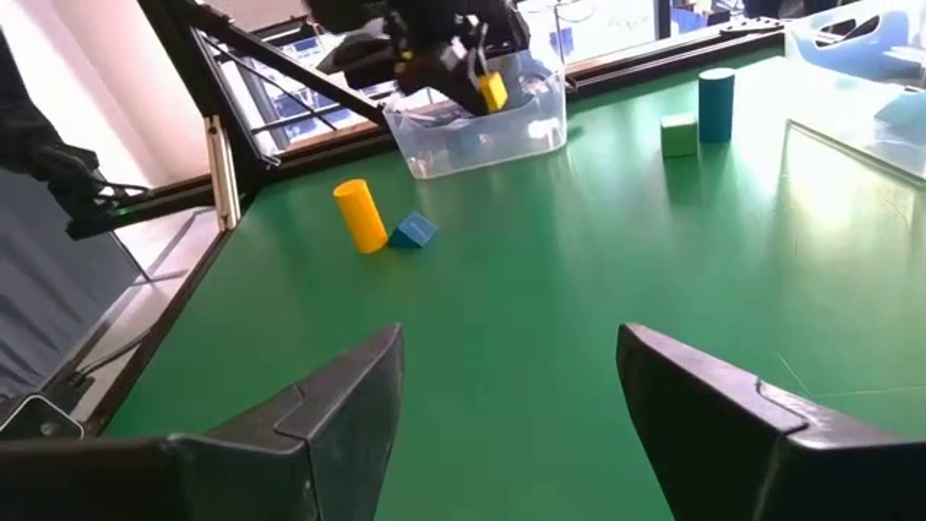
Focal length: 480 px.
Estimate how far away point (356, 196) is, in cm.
40.7
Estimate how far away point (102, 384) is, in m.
0.364
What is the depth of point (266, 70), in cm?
61.2
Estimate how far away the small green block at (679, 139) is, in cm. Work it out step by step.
Real size ≈ 4.0 cm
Edge pixels: (677, 114), (681, 156)
Apparent size = √((681 - 677)² + (156 - 114)²) = 42 px
Distance from the camera = focal length × real size / apparent size = 480 × 4.0 / 42 = 45.7 cm
